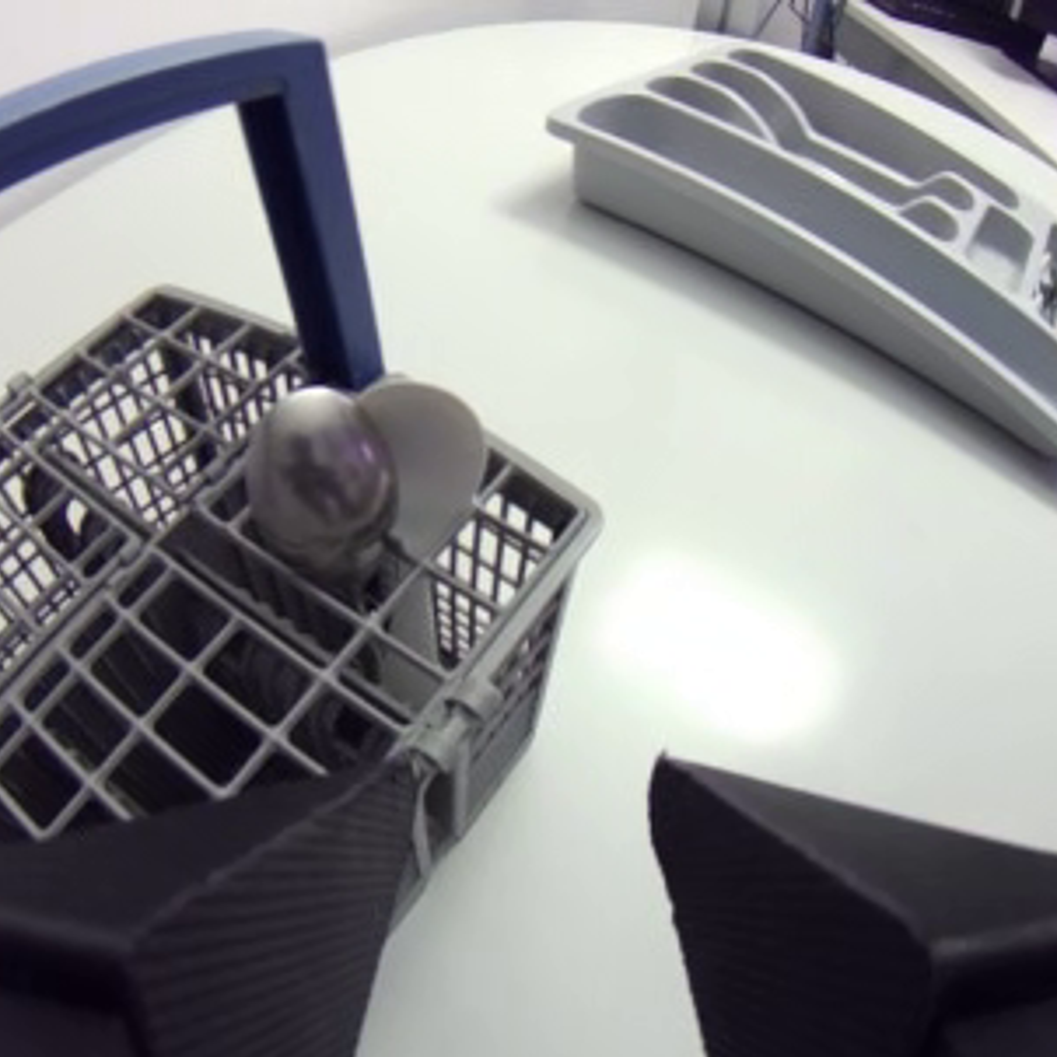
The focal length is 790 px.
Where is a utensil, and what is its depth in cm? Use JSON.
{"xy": [320, 456], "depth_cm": 13.3}
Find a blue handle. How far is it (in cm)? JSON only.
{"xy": [257, 71], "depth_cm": 9.9}
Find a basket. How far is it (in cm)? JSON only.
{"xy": [54, 666], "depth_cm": 13.6}
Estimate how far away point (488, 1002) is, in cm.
21.2
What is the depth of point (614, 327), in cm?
38.3
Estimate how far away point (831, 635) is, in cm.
29.2
